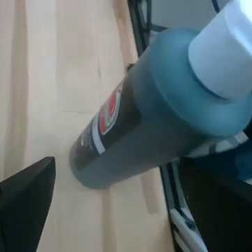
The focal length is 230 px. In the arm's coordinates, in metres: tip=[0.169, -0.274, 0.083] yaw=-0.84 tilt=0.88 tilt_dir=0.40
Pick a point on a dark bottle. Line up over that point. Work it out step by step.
Dark bottle: pixel (157, 120)
Spot straight below the gripper: (74, 199)
Error right in the image ≈ -0.001 m
Error up in the image ≈ 0.009 m
Image right, in the arm's axes = (cos(yaw), sin(yaw)) = (cos(-0.84), sin(-0.84)) = (0.667, -0.745)
Image up, in the arm's axes = (-sin(yaw), cos(yaw)) = (0.745, 0.667)
Move = error right × image right + error up × image up = -0.001 × (0.667, -0.745) + 0.009 × (0.745, 0.667) = (0.006, 0.007) m
Goal = tip + move = (0.169, -0.274) + (0.006, 0.007) = (0.175, -0.267) m
Length of the move = √(0.006² + 0.007²) = 0.009 m
Already lined up (within 0.02 m)? 0.009 < 0.02, so yes
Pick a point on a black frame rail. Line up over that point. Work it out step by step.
Black frame rail: pixel (178, 209)
Spot straight below the gripper: (74, 199)
Error right in the image ≈ 0.101 m
Error up in the image ≈ -0.004 m
Image right, in the arm's axes = (cos(yaw), sin(yaw)) = (cos(-0.84), sin(-0.84)) = (0.667, -0.745)
Image up, in the arm's axes = (-sin(yaw), cos(yaw)) = (0.745, 0.667)
Move = error right × image right + error up × image up = 0.101 × (0.667, -0.745) + (-0.004) × (0.745, 0.667) = (0.064, -0.078) m
Goal = tip + move = (0.169, -0.274) + (0.064, -0.078) = (0.233, -0.352) m
Length of the move = √(0.064² + (-0.078)²) = 0.101 m
Already lined up (within 0.02 m)? 0.101 ≥ 0.02, so no
